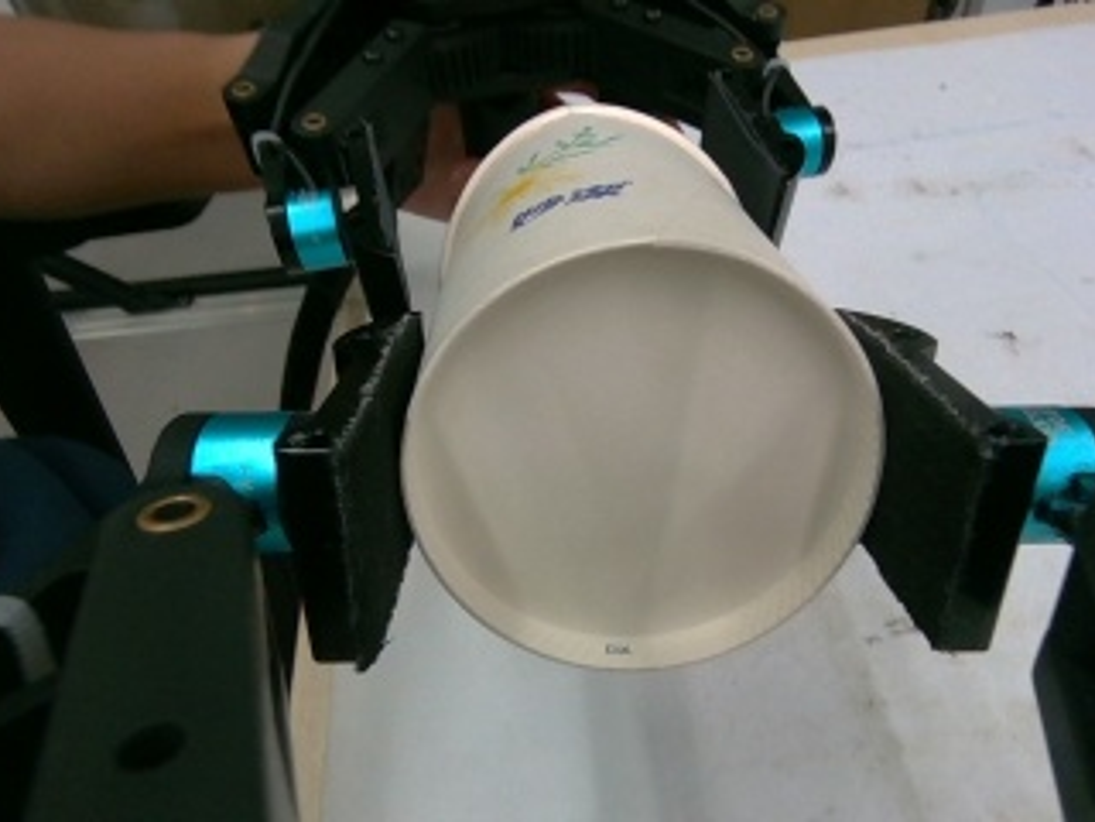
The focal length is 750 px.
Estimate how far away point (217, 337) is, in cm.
126.7
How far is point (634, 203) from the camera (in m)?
0.088
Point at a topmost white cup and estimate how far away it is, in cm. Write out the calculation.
Position in the image: (641, 446)
Endpoints: (427, 557), (785, 264)
Size in the image = √((785 − 427)² + (557 − 264)²) = 463 px
Physical size ≈ 5.2 cm
Distance = focal length × physical size / size in the image = 750 × 5.2 / 463 = 8.4 cm
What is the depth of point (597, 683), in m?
0.205
